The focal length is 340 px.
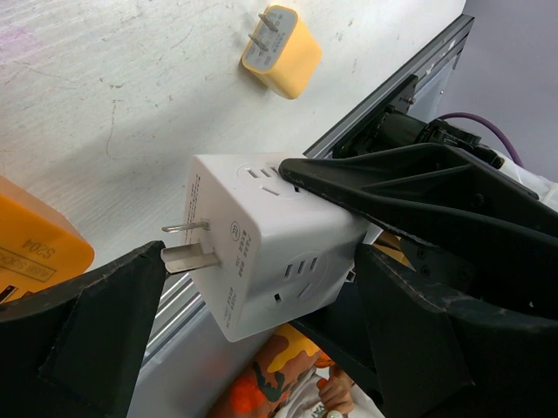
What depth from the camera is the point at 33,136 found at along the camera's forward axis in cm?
14.8

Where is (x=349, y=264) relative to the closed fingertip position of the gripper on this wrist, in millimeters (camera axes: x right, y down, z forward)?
(40, 7, 5)

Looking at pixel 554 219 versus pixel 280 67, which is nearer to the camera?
pixel 554 219

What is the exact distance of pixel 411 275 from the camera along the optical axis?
102mm

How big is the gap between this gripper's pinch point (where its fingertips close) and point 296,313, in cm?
3.3

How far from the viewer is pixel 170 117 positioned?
0.657 ft

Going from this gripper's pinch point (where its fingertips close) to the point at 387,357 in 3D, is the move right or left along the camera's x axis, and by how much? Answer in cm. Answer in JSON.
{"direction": "right", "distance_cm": 4.2}

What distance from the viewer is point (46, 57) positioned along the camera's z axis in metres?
0.14

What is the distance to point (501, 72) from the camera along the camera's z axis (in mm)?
591

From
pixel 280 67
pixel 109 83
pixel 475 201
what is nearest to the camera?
pixel 475 201

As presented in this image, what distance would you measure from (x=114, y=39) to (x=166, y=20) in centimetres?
2.9

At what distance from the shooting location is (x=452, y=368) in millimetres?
68

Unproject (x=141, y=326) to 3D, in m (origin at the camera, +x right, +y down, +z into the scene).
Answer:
(-0.047, 0.041, 0.121)

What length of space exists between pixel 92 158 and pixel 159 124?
0.04m

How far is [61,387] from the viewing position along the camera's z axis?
0.08 meters

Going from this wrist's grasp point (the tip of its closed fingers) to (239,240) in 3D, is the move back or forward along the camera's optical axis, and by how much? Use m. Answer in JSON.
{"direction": "back", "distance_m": 0.028}

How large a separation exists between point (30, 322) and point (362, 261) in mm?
109

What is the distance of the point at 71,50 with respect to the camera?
142mm

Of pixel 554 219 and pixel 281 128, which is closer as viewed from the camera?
pixel 554 219

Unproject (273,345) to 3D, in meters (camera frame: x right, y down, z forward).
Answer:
(0.001, 0.234, 0.600)

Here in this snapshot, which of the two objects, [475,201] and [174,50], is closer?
[475,201]

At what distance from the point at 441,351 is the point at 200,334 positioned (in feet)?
1.18

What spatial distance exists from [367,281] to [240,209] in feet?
0.18

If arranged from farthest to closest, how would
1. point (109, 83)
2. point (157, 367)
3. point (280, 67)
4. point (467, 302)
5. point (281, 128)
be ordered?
point (157, 367)
point (281, 128)
point (280, 67)
point (109, 83)
point (467, 302)

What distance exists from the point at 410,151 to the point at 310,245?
0.224 ft

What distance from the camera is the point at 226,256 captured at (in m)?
0.13

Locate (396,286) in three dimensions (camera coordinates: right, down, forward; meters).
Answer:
(0.036, 0.022, 0.099)
